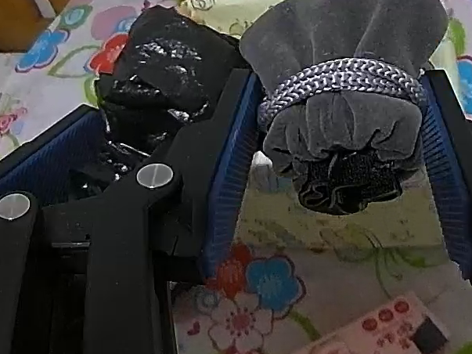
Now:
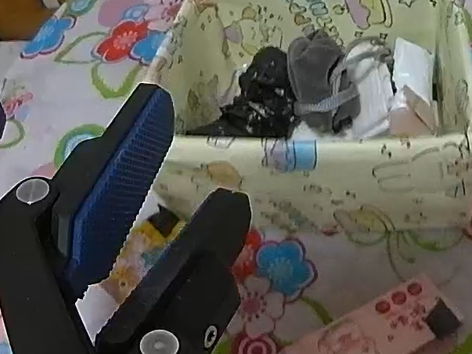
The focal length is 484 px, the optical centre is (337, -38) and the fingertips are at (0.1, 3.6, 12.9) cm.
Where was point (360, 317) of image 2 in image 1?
[347, 335]
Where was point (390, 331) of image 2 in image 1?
[377, 348]
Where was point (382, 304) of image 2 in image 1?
[369, 321]
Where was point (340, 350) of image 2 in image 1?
out of view
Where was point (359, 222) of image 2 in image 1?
[346, 239]
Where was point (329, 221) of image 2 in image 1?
[316, 239]
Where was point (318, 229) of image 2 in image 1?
[306, 247]
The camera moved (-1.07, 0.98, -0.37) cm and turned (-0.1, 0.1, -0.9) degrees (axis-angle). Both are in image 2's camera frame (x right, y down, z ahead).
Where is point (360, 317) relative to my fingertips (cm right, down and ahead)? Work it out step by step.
In image 1: (347, 335)
Lens distortion: too large to triangulate
Depth by eye ≈ 21.2 cm
Right of the camera ≈ 1.3 cm
Down from the camera ≈ 19.5 cm
From the fingertips = (right, down, depth) - fingertips = (1.3, 19.5, 21.2) - (0.1, 3.6, 12.9) = (1.2, 15.9, 8.3) cm
Between the fingers? no
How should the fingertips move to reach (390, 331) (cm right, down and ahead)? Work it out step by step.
In image 1: (377, 348)
Lens distortion: too large to triangulate
Depth by eye ≈ 20.2 cm
Right of the camera ≈ 2.8 cm
Down from the camera ≈ 19.8 cm
From the fingertips = (right, down, depth) - fingertips = (2.8, 19.8, 20.2) - (0.1, 3.6, 12.9) = (2.7, 16.2, 7.3) cm
Between the fingers? no
